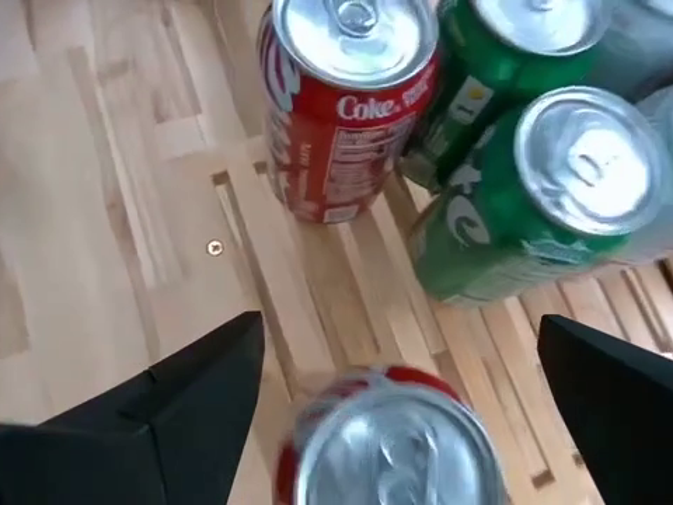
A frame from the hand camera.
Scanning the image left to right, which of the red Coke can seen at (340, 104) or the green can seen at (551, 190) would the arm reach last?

the green can

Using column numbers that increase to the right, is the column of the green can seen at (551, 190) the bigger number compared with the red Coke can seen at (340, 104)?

yes

